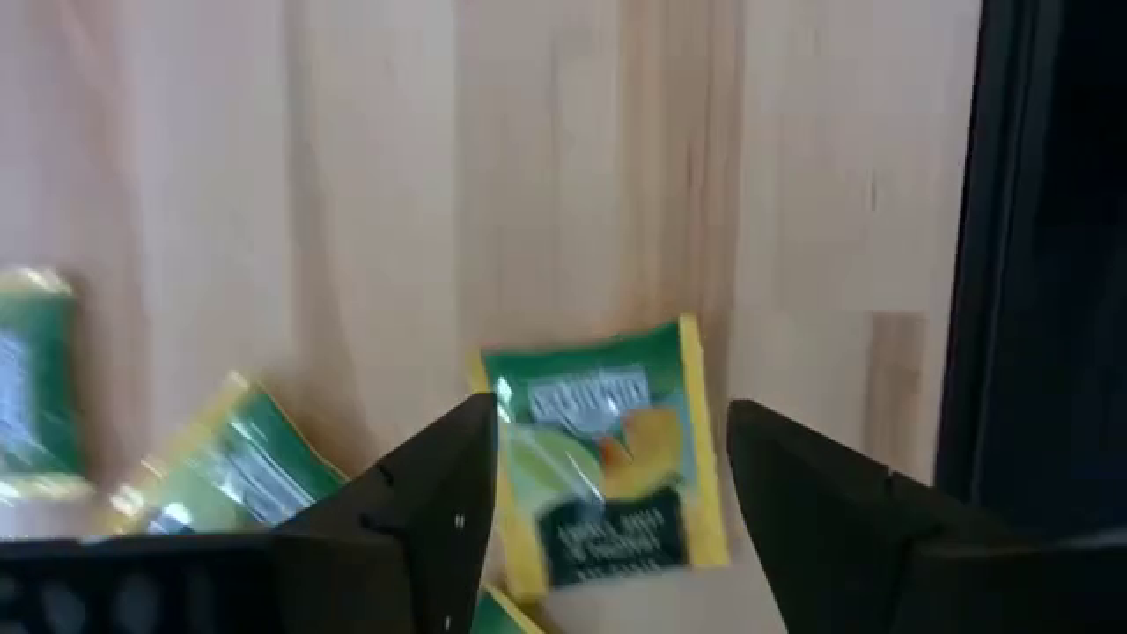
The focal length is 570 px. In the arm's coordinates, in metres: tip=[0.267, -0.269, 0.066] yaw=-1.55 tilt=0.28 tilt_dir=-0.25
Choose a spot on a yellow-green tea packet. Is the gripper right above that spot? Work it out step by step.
Yellow-green tea packet: at (603, 465)
Where the gripper would land: (587, 371)
Error right in the picture ≈ 0.005 m
Error up in the picture ≈ -0.029 m
Picture right, in the arm's axes = (cos(yaw), sin(yaw)) = (cos(-1.55), sin(-1.55)) = (0.021, -1.000)
Picture up, in the arm's axes = (-sin(yaw), cos(yaw)) = (1.000, 0.021)
Move = error right * picture right + error up * picture up = 0.005 * (0.021, -1.000) + (-0.029) * (1.000, 0.021) = (-0.029, -0.006) m
New position = tip + move = (0.267, -0.269) + (-0.029, -0.006) = (0.238, -0.275) m
Distance to move = sqrt((-0.029)^2 + (-0.006)^2) = 0.030 m
Lined up (within 0.02 m)? 0.030 >= 0.02, so no
